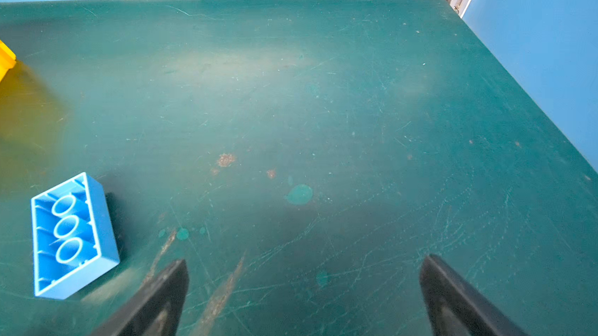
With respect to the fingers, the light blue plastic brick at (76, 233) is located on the left.
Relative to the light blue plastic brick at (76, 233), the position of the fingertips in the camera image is lower.
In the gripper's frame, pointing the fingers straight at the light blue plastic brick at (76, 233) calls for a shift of 132 mm left and 28 mm down.
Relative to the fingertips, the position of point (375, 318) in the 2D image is lower.
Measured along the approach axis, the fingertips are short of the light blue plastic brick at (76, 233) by 45 mm.
